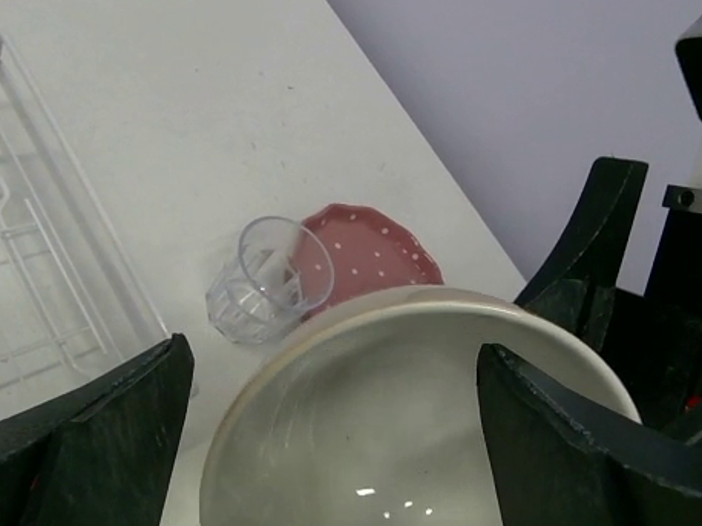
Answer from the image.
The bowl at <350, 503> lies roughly 6.9 cm from the fingertips.
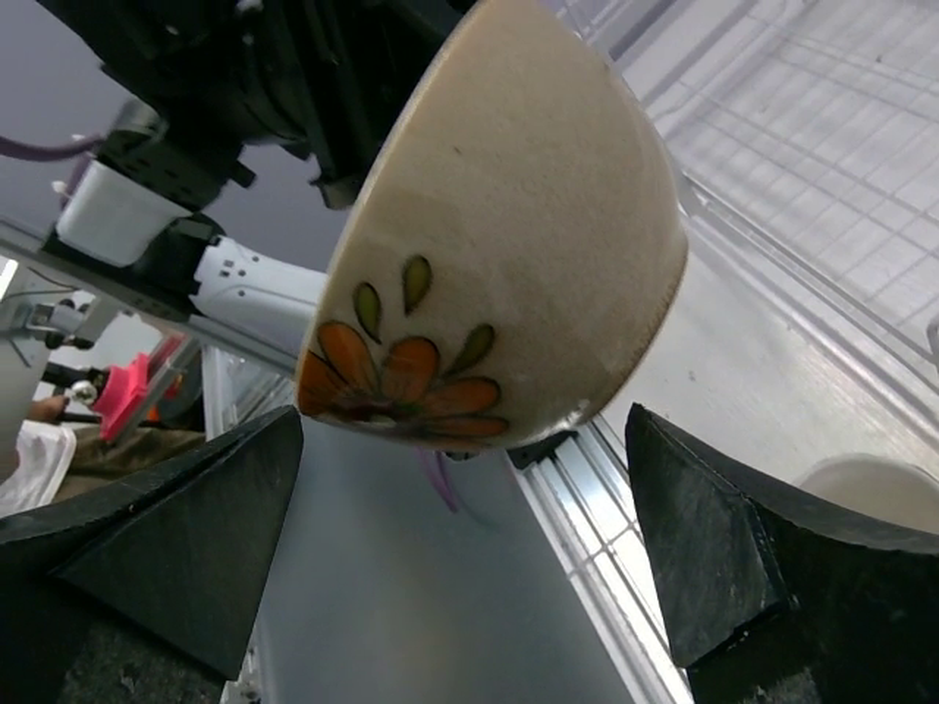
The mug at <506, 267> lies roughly 5.6 cm from the fingertips.
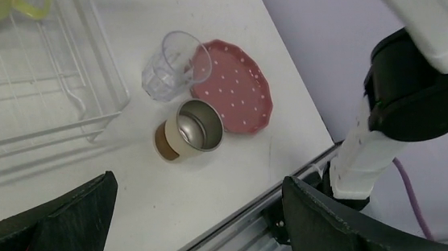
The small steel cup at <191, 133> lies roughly 34.0 cm from the fingertips.
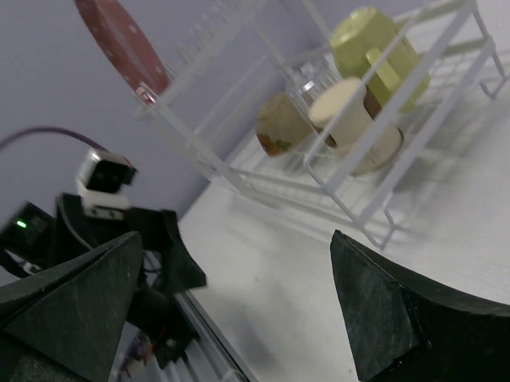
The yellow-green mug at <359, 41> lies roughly 31.0 cm from the fingertips.
